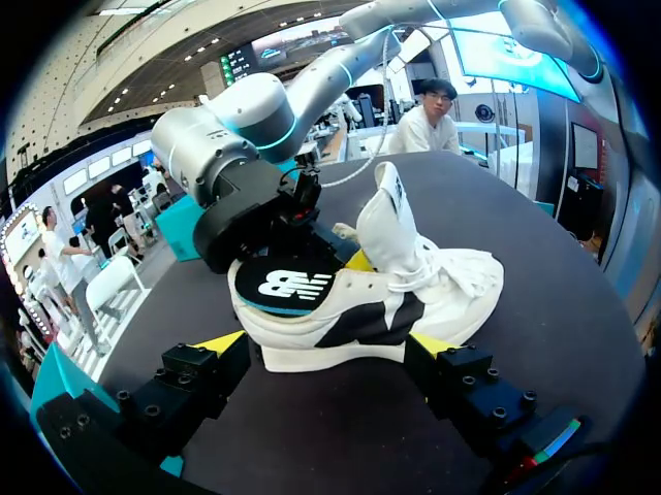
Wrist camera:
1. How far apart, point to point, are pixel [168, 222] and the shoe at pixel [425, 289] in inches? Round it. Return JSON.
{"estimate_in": 22}
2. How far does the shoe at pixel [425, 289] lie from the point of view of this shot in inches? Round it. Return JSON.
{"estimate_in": 7}
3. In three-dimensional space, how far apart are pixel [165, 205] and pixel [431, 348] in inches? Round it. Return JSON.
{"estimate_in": 183}
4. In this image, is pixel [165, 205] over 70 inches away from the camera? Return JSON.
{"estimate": true}
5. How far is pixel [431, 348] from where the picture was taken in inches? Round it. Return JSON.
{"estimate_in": 3}
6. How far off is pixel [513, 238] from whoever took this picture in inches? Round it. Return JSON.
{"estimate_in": 11}
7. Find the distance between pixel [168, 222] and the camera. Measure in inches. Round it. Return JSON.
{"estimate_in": 17}
